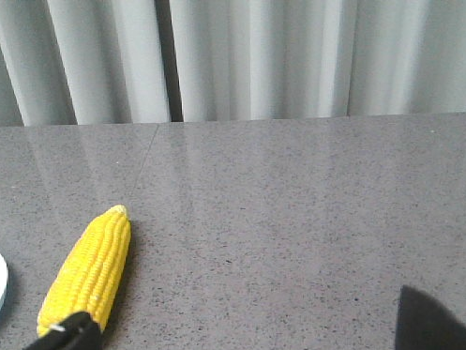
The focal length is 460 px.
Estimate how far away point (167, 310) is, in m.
0.399
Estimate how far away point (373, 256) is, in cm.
45.1
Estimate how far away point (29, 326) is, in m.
0.390
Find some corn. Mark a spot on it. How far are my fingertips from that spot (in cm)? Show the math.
Where the fingertips would meet: pixel (254, 341), depth ≈ 11.7 cm
Corn: pixel (86, 283), depth ≈ 36.5 cm
Forward = object depth - fingertip depth = 36.5 - 11.7 = 24.8 cm
Right of the fingertips ≈ -12.6 cm
Down from the fingertips ≈ 2.3 cm
Total distance = √(forward² + right² + down²) = √(24.8² + (-12.6)² + 2.3²) = 27.9 cm
